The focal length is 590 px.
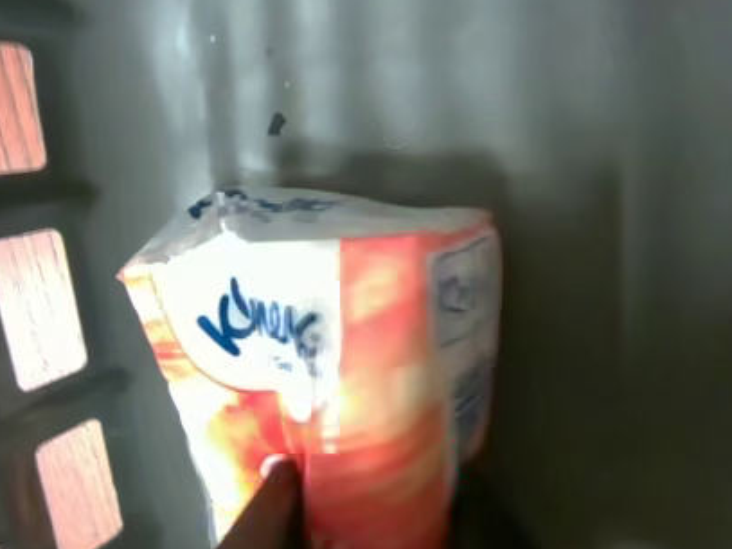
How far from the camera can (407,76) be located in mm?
87

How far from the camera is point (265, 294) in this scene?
0.255ft

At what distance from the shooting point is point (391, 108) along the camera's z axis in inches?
3.53

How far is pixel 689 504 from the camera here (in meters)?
0.087

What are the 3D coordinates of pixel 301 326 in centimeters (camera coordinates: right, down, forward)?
(-0.8, 0.7, 7.5)

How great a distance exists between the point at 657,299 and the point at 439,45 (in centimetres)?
4.7

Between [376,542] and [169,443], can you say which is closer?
[376,542]

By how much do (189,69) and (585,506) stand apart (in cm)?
9.8

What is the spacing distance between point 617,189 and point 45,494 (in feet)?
0.360

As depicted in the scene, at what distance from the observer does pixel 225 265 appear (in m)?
0.082

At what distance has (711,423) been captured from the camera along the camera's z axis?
8.2 cm

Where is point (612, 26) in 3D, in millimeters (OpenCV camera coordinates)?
(31, -32, 75)

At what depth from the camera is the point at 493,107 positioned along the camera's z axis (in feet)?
0.274

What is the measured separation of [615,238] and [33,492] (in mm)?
107

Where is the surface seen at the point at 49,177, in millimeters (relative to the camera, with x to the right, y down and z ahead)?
(-55, -17, 101)

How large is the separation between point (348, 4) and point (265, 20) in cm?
1.5

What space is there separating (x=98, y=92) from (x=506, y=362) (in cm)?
8.3

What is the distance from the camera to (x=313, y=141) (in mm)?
97

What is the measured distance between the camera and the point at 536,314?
89mm

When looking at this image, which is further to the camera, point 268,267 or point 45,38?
point 45,38

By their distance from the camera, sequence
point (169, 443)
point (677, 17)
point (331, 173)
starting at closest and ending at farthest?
point (677, 17) → point (331, 173) → point (169, 443)

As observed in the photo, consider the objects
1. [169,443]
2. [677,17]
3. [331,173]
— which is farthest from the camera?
[169,443]
